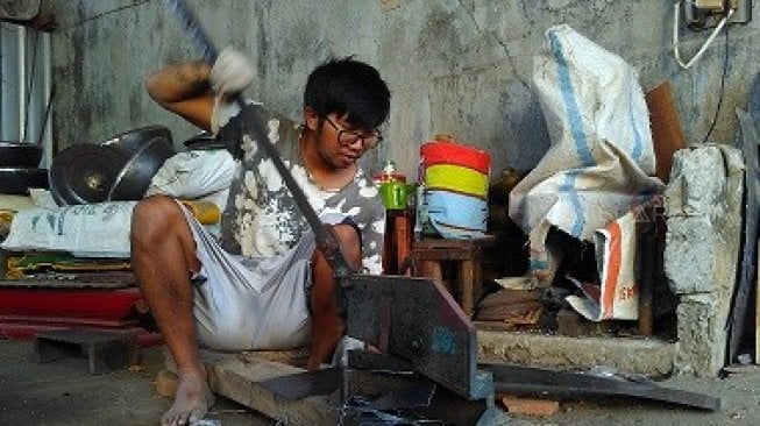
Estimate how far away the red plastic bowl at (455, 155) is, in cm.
395.9
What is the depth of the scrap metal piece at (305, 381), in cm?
249.6
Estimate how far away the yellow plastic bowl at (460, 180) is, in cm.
393.4
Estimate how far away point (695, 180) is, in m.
2.93
